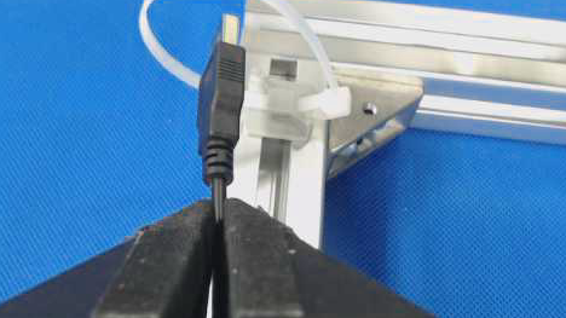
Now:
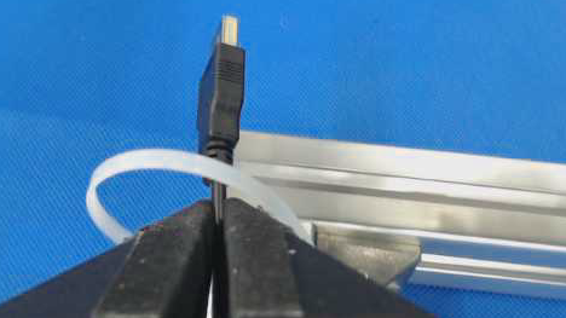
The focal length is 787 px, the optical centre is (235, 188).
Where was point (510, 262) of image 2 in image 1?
[500, 105]
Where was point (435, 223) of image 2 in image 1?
[435, 67]
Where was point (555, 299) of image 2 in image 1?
[539, 145]
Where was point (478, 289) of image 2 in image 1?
[471, 134]
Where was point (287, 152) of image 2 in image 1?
[307, 7]
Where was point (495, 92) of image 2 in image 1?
out of view
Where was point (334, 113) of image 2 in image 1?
out of view
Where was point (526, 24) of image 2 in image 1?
out of view
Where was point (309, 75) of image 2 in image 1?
out of view
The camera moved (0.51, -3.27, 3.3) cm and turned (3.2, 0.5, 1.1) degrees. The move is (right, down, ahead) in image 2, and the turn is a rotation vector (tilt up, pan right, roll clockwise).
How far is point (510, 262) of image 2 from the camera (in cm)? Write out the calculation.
In image 1: (500, 105)
Lens distortion: small
With the camera's turn undone = (500, 105) rotated by (-3.2, -0.5, -1.1) degrees = (490, 144)
Shift in y = 144 - 262 = -118 px
Pixels from centre = 144 - 188 = -44 px
Depth = (focal length * move down - pixels from centre * move ahead) / shift = (787 * (-3.27) - (-44) * 3.3) / (-118) = (-2573.49 - (-145.2)) / (-118) = -2428.29 / (-118) = 20.6 cm
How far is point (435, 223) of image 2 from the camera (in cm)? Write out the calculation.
In image 1: (435, 67)
Lens distortion: small
With the camera's turn undone = (435, 67) rotated by (-3.2, -0.5, -1.1) degrees = (424, 108)
Shift in y = 108 - 223 = -115 px
Pixels from centre = 108 - 188 = -80 px
Depth = (focal length * move down - pixels from centre * move ahead) / shift = (787 * (-3.27) - (-80) * 3.3) / (-115) = (-2573.49 - (-264)) / (-115) = -2309.49 / (-115) = 20.1 cm
